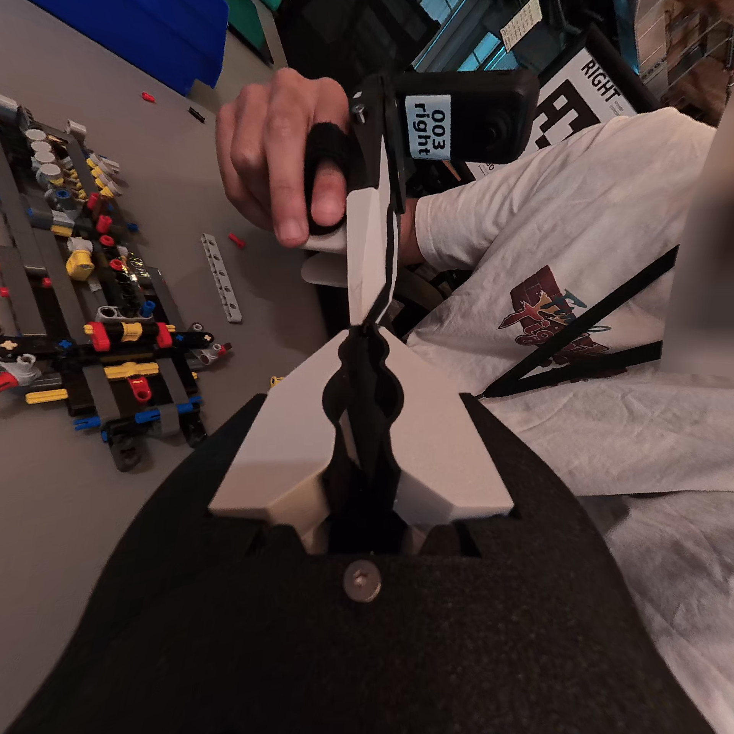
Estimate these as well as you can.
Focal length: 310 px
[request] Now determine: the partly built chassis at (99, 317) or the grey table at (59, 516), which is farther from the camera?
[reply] The partly built chassis
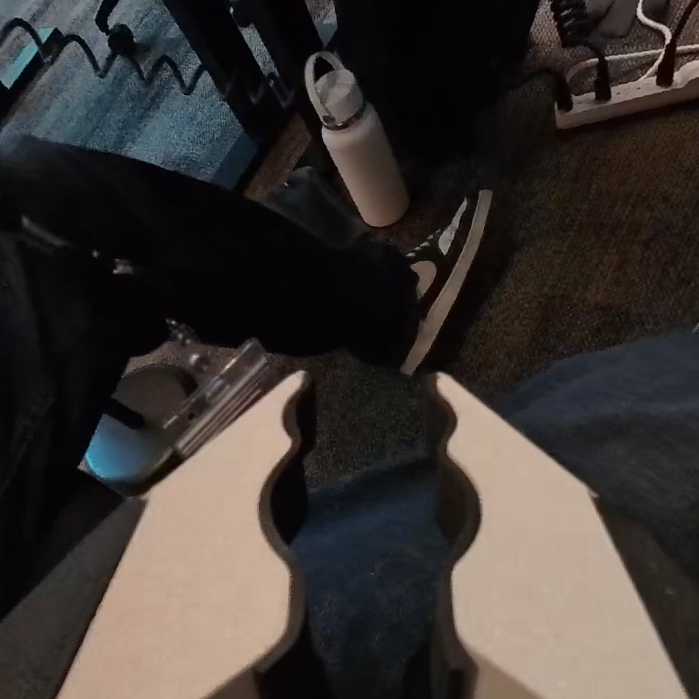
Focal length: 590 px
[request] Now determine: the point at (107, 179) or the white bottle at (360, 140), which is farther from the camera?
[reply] The white bottle at (360, 140)
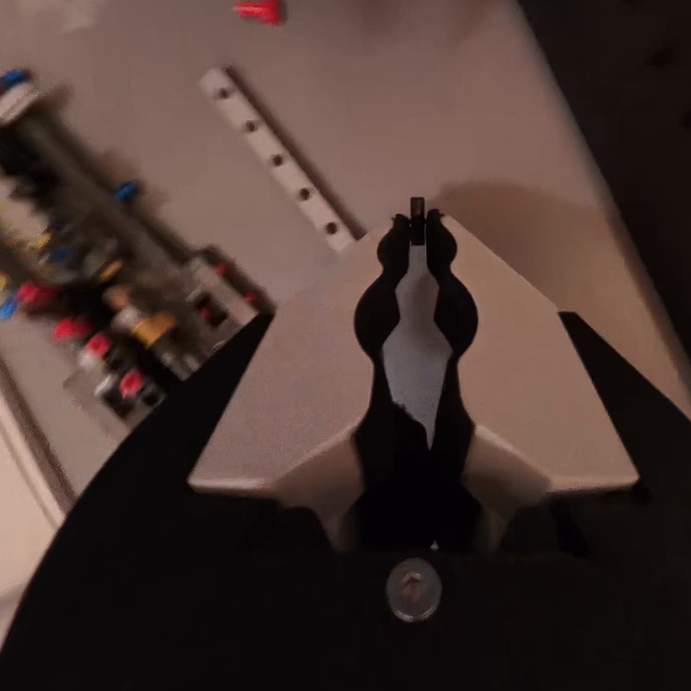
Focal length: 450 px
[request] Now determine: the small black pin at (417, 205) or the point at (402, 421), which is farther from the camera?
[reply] The point at (402, 421)
